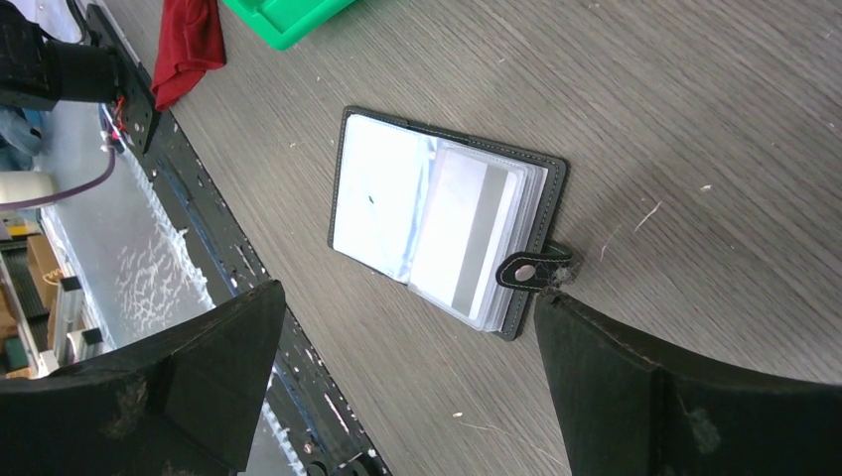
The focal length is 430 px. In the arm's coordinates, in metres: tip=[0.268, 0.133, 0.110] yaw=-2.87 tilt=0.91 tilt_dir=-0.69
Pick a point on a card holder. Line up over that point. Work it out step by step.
Card holder: at (469, 144)
Where the gripper would land: (513, 255)
Gap right in the image ≈ -0.033 m
Gap up in the image ≈ 0.058 m
Image right, in the arm's axes = (cos(yaw), sin(yaw)) = (cos(-2.87), sin(-2.87)) = (-0.963, -0.268)
Image up, in the arm's axes = (-sin(yaw), cos(yaw)) = (0.268, -0.963)
Move = gap right × image right + gap up × image up = -0.033 × (-0.963, -0.268) + 0.058 × (0.268, -0.963) = (0.047, -0.047) m
Target = tip + move = (0.268, 0.133) + (0.047, -0.047) = (0.315, 0.086) m
Length of the move = √(0.047² + (-0.047)²) = 0.066 m
Lined up before moving (within 0.02 m)? 0.066 ≥ 0.02, so no
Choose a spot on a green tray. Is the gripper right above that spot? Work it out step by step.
Green tray: at (282, 20)
Where the gripper would land: (513, 255)
Gap right in the image ≈ -0.147 m
Gap up in the image ≈ 0.135 m
Image right, in the arm's axes = (cos(yaw), sin(yaw)) = (cos(-2.87), sin(-2.87)) = (-0.963, -0.268)
Image up, in the arm's axes = (-sin(yaw), cos(yaw)) = (0.268, -0.963)
Move = gap right × image right + gap up × image up = -0.147 × (-0.963, -0.268) + 0.135 × (0.268, -0.963) = (0.178, -0.091) m
Target = tip + move = (0.268, 0.133) + (0.178, -0.091) = (0.446, 0.042) m
Length of the move = √(0.178² + (-0.091)²) = 0.200 m
Lined up (within 0.02 m)? 0.200 ≥ 0.02, so no
